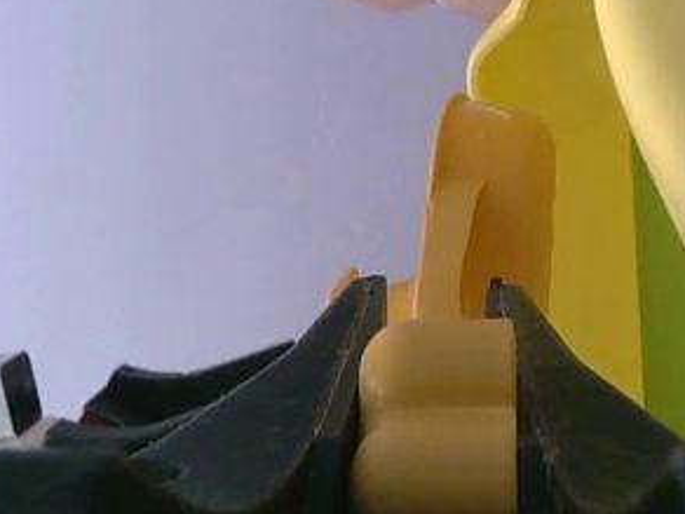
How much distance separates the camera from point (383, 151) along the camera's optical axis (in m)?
0.944

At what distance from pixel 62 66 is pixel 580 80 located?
707 mm

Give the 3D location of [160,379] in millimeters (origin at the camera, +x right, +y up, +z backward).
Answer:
(-111, -74, -594)

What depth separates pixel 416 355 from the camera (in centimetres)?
11.0

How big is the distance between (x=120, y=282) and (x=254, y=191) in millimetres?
163

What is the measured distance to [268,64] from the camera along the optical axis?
3.144 feet

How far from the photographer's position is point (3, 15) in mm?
988

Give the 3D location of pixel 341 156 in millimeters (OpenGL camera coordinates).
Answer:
(0, 104, -948)

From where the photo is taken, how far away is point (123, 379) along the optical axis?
59.5cm

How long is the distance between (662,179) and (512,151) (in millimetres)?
67

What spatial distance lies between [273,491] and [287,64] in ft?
3.002

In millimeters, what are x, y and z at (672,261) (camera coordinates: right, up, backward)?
(147, -2, -400)

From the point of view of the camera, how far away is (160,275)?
96.3 centimetres

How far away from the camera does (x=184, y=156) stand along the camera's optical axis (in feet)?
3.164

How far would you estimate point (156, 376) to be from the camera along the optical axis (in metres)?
0.594

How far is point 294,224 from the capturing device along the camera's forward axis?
951mm

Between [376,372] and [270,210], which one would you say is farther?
[270,210]

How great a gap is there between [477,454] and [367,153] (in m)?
0.855

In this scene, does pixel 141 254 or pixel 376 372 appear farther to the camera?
pixel 141 254

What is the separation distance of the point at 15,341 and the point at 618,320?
2.399 ft
